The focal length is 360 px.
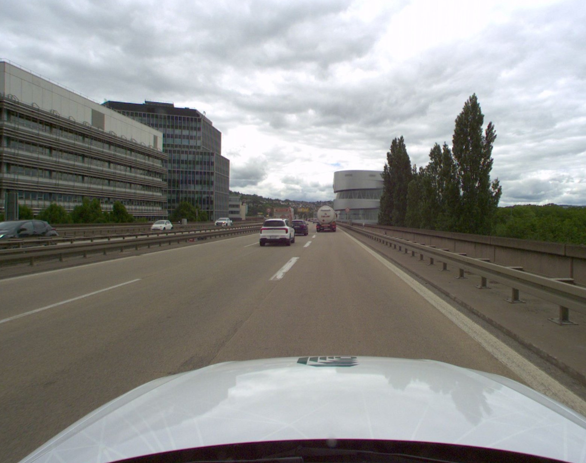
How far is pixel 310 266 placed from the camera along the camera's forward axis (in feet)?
40.2

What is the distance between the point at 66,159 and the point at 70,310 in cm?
8238

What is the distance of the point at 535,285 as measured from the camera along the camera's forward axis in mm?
4951

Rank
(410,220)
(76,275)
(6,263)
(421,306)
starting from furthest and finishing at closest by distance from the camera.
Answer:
(410,220) > (6,263) > (76,275) > (421,306)

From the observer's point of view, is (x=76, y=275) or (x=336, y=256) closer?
(x=76, y=275)

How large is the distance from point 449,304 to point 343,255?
9.38 meters

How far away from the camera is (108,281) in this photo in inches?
390

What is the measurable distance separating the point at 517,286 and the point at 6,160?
250 feet

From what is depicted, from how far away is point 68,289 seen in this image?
8.94 metres

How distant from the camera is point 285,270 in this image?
11.3 metres

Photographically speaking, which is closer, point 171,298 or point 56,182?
point 171,298

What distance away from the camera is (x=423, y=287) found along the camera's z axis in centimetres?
797

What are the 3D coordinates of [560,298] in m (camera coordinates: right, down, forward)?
(3.38, 0.83, 4.34)

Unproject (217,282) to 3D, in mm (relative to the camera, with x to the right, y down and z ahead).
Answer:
(-1797, 1240, 9271)

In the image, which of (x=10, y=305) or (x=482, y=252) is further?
(x=482, y=252)

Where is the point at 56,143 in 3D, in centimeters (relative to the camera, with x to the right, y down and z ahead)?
(-4496, -1684, 7358)

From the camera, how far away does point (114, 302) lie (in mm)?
7265

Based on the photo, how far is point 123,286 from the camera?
29.4 feet

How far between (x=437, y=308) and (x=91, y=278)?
30.1ft

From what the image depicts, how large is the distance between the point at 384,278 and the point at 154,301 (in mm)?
5457

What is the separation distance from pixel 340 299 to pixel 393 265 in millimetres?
5365

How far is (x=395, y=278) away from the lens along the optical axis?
9369 millimetres

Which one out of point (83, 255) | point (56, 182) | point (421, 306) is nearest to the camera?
point (421, 306)
